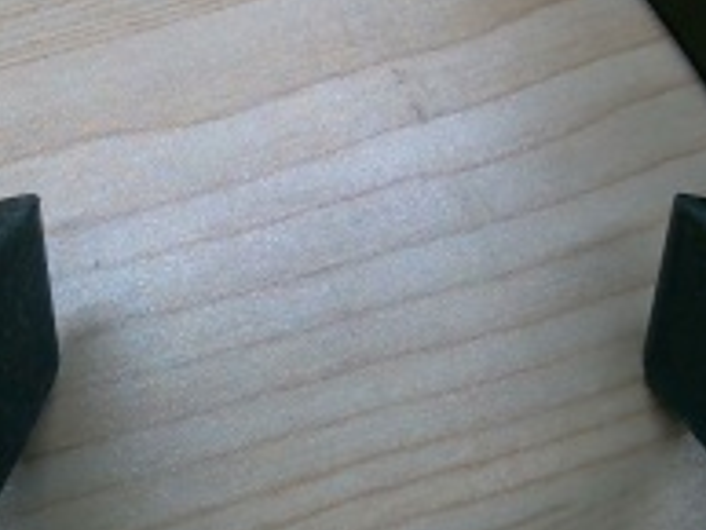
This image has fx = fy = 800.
- the surface at column 631, row 520–the surface at column 550, row 49 distance: 7.0 centimeters
- sensor-to-surface at column 631, row 520 distance: 9.6 centimeters
- greater camera distance (the surface at column 31, row 528, the surface at column 685, row 159): The surface at column 685, row 159
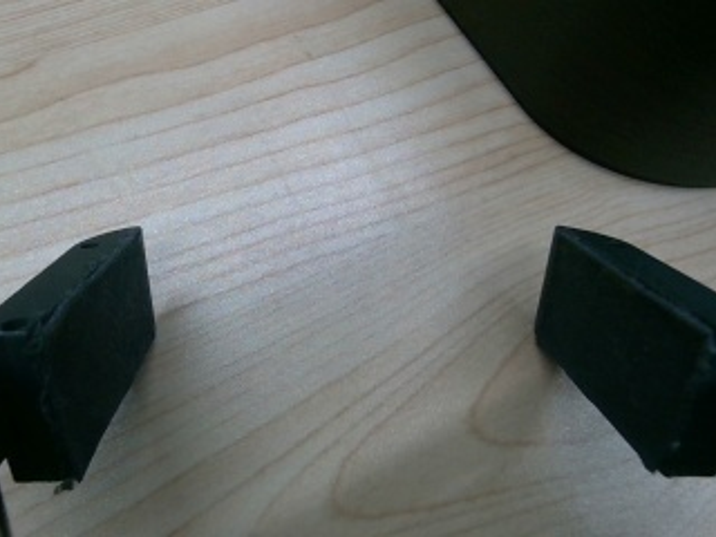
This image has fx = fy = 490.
- the surface at column 305, row 484–the surface at column 506, row 211 distance: 7.4 centimeters
- sensor-to-surface at column 283, row 175 distance: 11.5 centimeters
- greater camera distance (the surface at column 685, row 177, the surface at column 110, row 392): The surface at column 685, row 177
